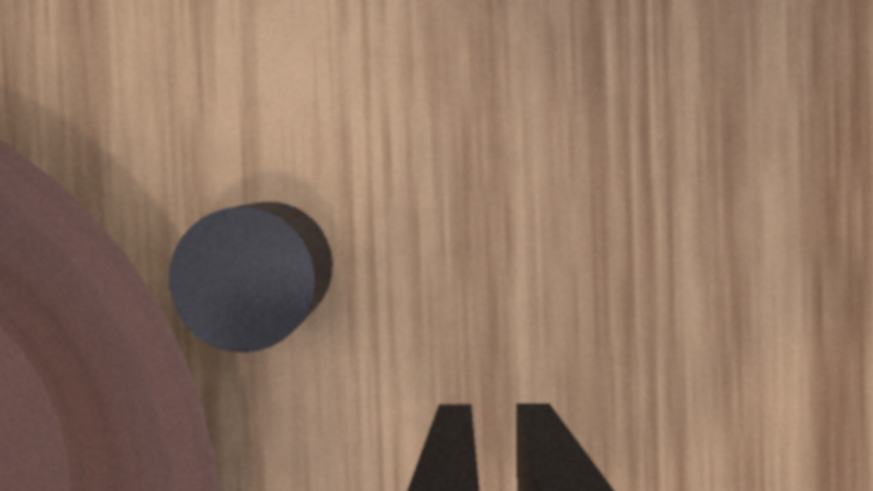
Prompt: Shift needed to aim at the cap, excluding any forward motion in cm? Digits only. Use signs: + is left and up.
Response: (4.4, 3.2)

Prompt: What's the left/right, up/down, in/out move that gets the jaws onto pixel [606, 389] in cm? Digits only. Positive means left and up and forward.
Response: (-2.4, 0.5, 1.9)

